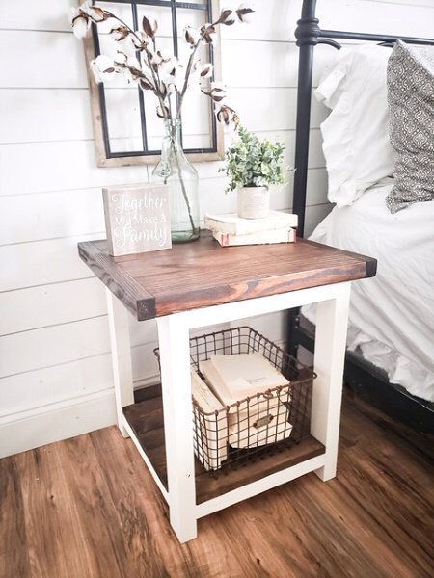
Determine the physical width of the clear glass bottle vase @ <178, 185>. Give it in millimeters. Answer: 108 mm
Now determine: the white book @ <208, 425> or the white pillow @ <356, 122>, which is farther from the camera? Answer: the white pillow
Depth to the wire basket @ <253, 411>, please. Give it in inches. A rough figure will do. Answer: 56 in
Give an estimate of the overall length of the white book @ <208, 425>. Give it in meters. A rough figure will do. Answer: 0.23 m
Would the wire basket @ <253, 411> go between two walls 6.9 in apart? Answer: nope
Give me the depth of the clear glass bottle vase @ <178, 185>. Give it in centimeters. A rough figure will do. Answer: 145 cm
